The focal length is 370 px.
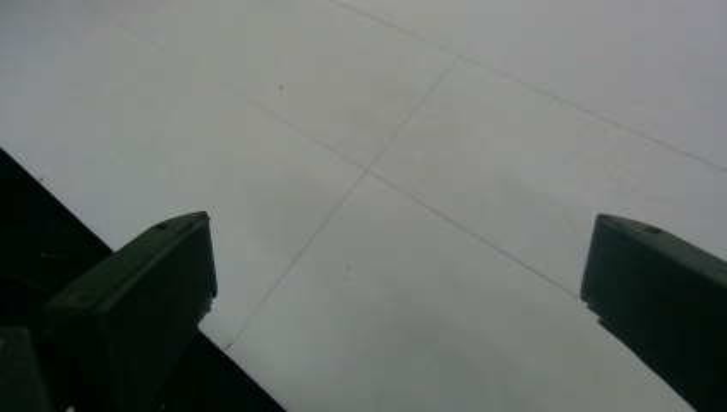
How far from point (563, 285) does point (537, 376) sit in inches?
1.59

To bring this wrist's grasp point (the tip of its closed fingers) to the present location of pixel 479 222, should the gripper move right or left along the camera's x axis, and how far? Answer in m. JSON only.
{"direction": "right", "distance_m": 0.047}

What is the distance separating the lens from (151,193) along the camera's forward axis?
20.3 cm

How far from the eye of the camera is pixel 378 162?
0.197 m

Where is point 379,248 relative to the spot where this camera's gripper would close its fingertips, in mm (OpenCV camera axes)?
(-1, 14, 66)

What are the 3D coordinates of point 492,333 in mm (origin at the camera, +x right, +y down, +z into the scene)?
(56, 55, 159)

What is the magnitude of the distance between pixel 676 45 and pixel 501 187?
136 millimetres

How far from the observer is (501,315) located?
0.161m

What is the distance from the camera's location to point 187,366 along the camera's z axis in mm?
164

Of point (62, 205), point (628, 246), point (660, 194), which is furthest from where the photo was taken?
point (62, 205)

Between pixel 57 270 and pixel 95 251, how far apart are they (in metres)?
0.020

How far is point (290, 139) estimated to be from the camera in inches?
8.19

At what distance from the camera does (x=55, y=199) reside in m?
0.208

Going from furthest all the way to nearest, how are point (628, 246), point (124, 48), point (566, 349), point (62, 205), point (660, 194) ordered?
point (124, 48) > point (62, 205) > point (660, 194) > point (566, 349) > point (628, 246)

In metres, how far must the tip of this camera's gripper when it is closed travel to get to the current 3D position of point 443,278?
0.069

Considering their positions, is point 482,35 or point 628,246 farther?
point 482,35

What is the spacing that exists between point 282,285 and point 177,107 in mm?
132

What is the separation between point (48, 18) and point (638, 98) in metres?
0.390

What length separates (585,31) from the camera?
0.715 feet

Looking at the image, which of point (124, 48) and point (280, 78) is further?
point (124, 48)

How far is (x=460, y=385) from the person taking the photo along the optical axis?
153mm

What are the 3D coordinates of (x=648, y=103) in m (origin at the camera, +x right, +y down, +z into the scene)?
(0.151, -0.053, 0.195)

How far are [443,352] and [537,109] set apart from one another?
13.6cm

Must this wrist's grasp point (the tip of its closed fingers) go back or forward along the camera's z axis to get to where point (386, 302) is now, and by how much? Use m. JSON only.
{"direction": "forward", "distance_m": 0.056}

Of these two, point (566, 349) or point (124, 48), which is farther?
point (124, 48)

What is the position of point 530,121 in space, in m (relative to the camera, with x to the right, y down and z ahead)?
(0.089, -0.045, 0.198)

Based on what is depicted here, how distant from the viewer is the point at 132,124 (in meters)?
0.223
